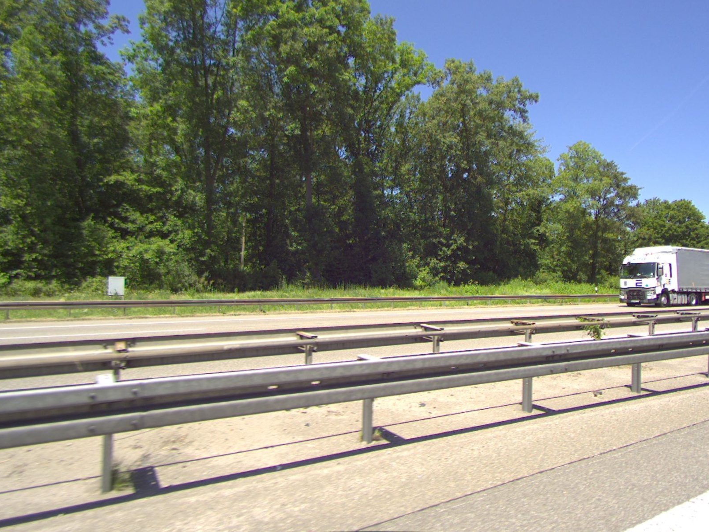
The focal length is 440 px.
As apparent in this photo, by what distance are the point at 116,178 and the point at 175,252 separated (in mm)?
7704

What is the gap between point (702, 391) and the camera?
5371 mm

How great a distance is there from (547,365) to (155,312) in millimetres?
18994

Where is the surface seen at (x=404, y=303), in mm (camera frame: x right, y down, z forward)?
(3367, 2365, 28623)

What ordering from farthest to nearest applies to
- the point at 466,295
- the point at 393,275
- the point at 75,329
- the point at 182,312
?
the point at 393,275
the point at 466,295
the point at 182,312
the point at 75,329

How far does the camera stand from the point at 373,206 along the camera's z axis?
147 feet

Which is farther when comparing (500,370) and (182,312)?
(182,312)

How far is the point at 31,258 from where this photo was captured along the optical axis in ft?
101

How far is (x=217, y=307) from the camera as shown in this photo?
21710mm

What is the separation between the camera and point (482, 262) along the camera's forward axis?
171 ft

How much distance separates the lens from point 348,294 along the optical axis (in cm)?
2914

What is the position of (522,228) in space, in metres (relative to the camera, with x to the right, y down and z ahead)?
(21.45, -4.64, 54.43)

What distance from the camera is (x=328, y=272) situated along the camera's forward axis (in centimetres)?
4138

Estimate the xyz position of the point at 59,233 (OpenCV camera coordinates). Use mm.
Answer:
(-21192, -2229, 32673)

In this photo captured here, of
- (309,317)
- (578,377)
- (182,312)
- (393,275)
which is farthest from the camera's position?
(393,275)

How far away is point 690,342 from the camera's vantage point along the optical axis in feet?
18.7

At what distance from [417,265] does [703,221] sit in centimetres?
5715

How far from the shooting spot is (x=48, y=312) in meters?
21.0

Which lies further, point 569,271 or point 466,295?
point 569,271

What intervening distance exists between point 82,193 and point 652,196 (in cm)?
8593

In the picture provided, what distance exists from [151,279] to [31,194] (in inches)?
357

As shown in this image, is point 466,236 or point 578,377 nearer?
point 578,377

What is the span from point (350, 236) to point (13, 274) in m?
30.2
